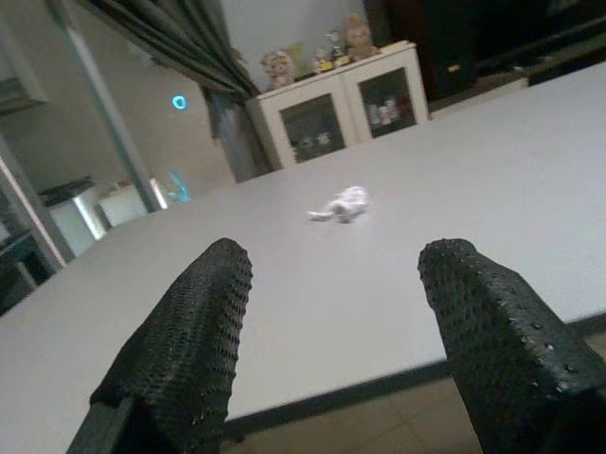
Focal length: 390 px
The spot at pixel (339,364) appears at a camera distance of 249 millimeters.
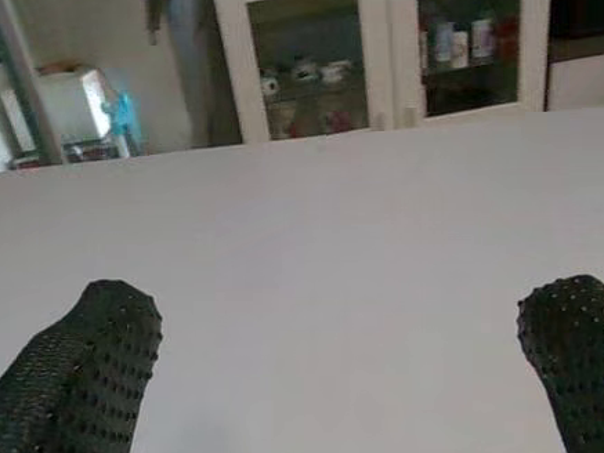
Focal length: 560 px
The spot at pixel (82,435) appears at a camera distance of 69 millimeters.
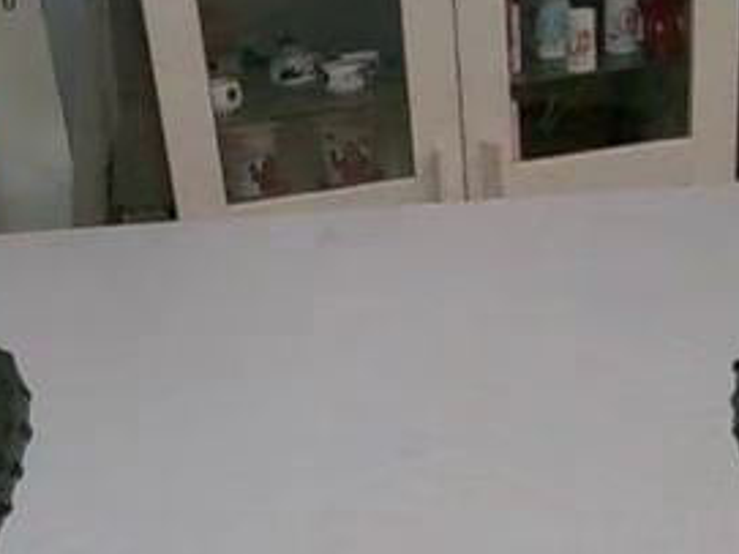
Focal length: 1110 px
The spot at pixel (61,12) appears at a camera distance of 1343 millimeters.
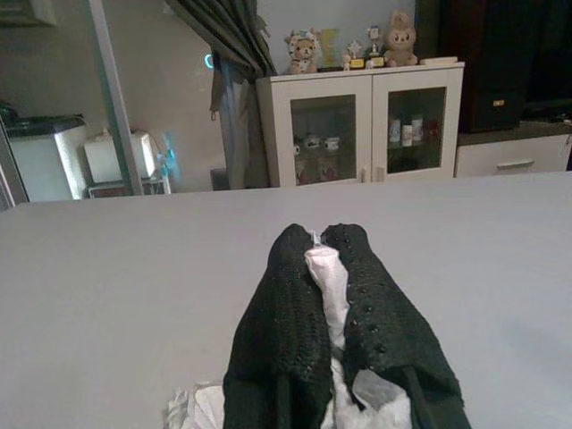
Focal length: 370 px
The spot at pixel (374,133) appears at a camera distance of 1151 millimeters.
